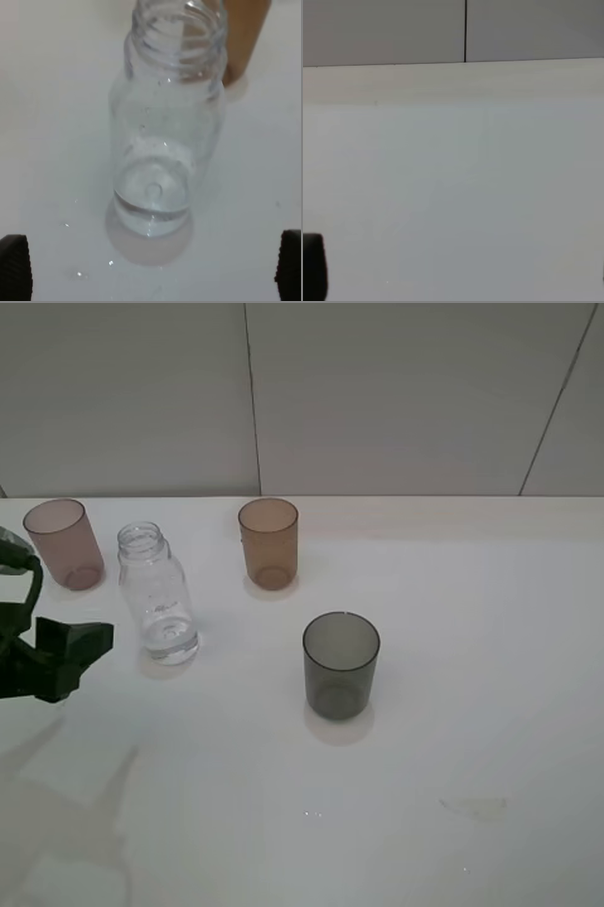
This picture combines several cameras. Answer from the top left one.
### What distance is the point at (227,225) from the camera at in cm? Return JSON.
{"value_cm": 25.0}

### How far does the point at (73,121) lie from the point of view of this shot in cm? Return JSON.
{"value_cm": 29.4}

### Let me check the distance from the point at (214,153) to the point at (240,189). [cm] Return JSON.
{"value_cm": 3.4}

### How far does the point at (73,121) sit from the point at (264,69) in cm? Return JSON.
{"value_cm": 17.9}

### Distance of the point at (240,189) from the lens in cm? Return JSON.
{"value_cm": 26.8}

